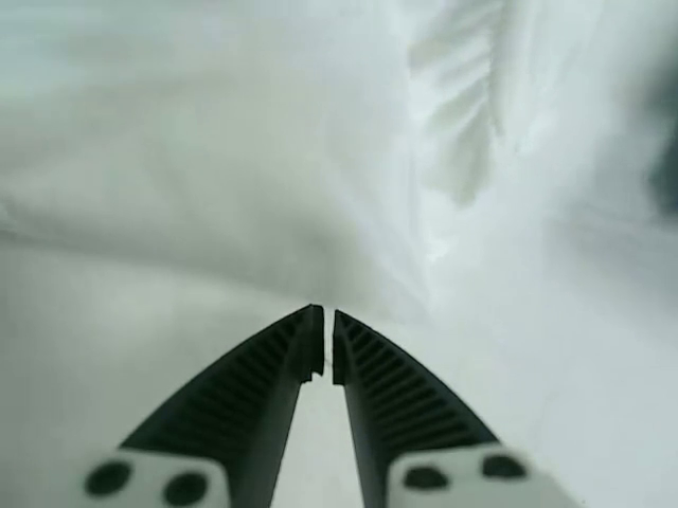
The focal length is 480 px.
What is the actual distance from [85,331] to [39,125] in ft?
0.209

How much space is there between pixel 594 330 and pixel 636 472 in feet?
0.186

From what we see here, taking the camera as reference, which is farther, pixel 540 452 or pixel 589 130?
pixel 540 452

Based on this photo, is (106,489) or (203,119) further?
(203,119)

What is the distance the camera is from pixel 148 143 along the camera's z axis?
0.139 metres

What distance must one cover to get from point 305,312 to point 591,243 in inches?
3.54

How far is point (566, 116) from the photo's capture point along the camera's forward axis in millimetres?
138

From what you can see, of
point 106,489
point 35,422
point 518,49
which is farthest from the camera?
point 35,422

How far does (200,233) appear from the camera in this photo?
14.5cm

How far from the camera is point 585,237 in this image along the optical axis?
146mm

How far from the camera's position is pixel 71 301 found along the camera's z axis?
0.491 ft

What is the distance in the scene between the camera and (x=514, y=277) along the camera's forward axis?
0.149 m

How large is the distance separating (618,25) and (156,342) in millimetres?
166

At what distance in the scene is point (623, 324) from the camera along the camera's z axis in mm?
153

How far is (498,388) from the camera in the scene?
0.518ft

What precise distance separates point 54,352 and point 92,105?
0.259 feet

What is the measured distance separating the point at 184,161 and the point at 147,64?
1.10 inches

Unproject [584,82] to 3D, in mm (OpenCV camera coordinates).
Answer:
(67, -49, 136)

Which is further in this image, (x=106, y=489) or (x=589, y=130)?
(x=589, y=130)

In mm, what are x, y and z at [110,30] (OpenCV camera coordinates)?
(-66, -62, 132)

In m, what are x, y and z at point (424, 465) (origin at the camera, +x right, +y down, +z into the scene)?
(0.012, 0.034, 0.076)

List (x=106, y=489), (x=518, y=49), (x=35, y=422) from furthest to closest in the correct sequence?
(x=35, y=422) > (x=518, y=49) > (x=106, y=489)

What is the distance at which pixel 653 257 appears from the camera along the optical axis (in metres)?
0.148
